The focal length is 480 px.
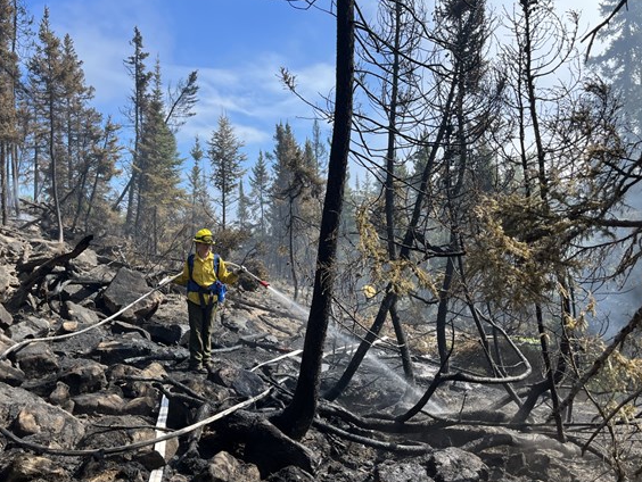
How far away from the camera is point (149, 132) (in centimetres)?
4401

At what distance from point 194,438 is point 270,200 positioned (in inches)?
2384

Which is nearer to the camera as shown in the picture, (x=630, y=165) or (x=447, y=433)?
(x=630, y=165)

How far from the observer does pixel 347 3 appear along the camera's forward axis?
538 cm

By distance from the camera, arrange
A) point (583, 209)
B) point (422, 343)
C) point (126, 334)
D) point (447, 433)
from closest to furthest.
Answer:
1. point (583, 209)
2. point (447, 433)
3. point (126, 334)
4. point (422, 343)

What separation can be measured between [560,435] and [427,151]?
544 centimetres

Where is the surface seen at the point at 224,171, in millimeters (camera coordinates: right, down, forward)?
(-7326, -5322, 36635)

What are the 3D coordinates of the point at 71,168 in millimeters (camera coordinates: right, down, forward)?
(-21194, -6128, 40566)

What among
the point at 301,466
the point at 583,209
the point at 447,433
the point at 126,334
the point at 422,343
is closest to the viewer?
the point at 583,209

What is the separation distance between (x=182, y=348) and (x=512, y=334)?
6139 millimetres

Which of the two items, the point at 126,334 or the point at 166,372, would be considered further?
the point at 126,334

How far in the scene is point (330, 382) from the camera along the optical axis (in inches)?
389

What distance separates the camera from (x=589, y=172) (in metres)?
4.34

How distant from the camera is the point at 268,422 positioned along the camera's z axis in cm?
562

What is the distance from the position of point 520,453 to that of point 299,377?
329cm

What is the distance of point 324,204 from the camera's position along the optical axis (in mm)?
5492

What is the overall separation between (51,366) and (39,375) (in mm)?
208

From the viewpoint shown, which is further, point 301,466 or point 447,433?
point 447,433

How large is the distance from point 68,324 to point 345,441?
5531 mm

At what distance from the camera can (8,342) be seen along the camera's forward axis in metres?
7.47

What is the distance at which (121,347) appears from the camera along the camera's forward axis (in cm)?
837

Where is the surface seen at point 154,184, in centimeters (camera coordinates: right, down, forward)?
(-1468, -495, 4222)

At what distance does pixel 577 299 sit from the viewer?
7116 mm
